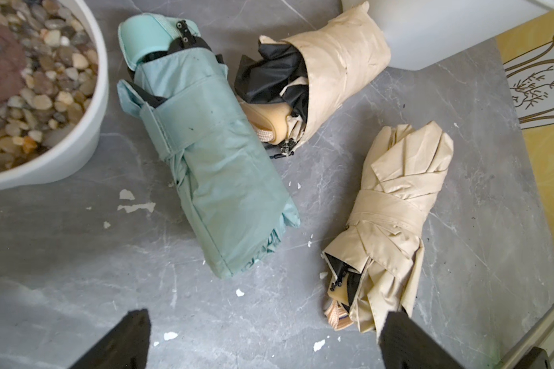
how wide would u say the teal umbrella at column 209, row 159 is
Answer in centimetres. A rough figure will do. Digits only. 6
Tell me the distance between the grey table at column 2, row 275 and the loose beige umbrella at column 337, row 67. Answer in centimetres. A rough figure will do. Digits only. 25
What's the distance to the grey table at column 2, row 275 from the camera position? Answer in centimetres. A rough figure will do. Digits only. 15
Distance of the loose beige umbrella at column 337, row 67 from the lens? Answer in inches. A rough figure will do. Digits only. 8
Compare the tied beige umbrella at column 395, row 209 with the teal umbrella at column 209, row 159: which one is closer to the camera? teal umbrella
